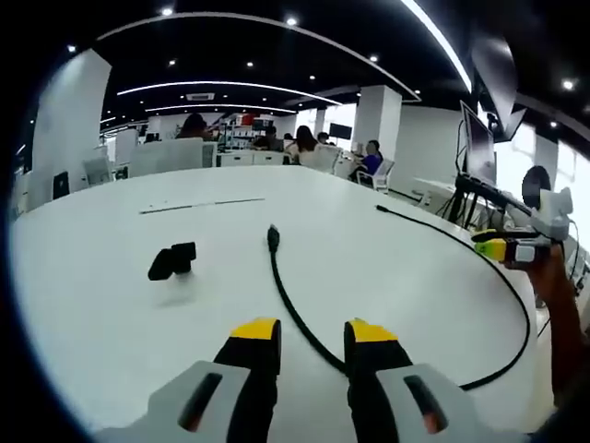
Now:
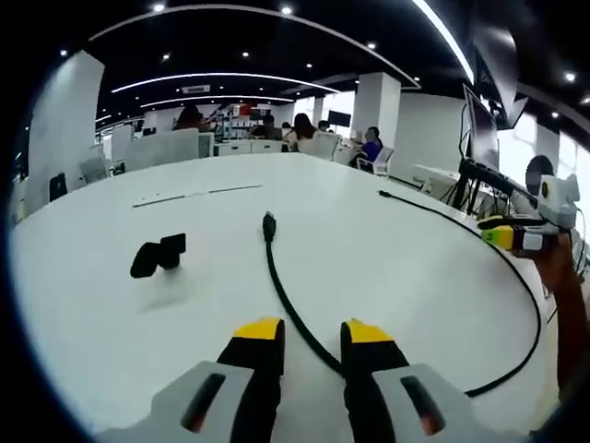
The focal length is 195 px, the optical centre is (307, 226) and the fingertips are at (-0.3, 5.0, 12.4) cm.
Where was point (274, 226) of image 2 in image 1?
[278, 238]
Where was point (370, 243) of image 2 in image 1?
[366, 254]
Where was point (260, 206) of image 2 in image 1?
[264, 218]
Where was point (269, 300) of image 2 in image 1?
[274, 307]
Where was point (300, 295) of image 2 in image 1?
[303, 302]
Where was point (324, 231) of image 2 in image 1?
[324, 243]
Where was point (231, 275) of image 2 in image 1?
[239, 282]
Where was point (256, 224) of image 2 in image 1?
[261, 236]
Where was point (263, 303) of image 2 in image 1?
[267, 309]
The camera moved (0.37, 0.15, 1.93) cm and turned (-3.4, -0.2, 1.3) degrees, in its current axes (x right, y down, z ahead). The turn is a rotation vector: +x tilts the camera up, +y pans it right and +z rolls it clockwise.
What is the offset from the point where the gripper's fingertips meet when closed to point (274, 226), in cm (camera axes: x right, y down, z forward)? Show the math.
In image 1: (278, 238)
Lens distortion: small
Corrected for the turn = (278, 238) rotated by (3.4, 0.2, -1.3) degrees = (279, 227)
Shift in x = 279 - 274 = 5 px, too small to triangulate
Estimated depth ~ 23.7 cm
Right of the camera = (x - centre x) * depth / focal length = (274 - 307) * 23.7 / 195 = -4.0 cm
Down from the camera = (y - centre y) * depth / focal length = (226 - 226) * 23.7 / 195 = 0.0 cm
From the fingertips = (right, down, depth) - fingertips = (-4.0, 0.0, 23.7) - (-0.3, 5.0, 12.4) = (-3.7, -5.0, 11.3) cm
Between the fingers? no
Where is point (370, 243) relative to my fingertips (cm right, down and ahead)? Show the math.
In image 1: (366, 254)
Lens distortion: small
Corrected for the turn = (366, 254) rotated by (3.4, 0.2, -1.3) degrees = (367, 241)
Shift in x = 367 - 370 = -3 px, too small to triangulate
Estimated depth ~ 23.7 cm
Right of the camera ~ 7.9 cm
Down from the camera ~ 2.1 cm
From the fingertips = (right, down, depth) - fingertips = (7.9, 2.1, 23.7) - (-0.3, 5.0, 12.4) = (8.2, -2.9, 11.3) cm
Between the fingers? no
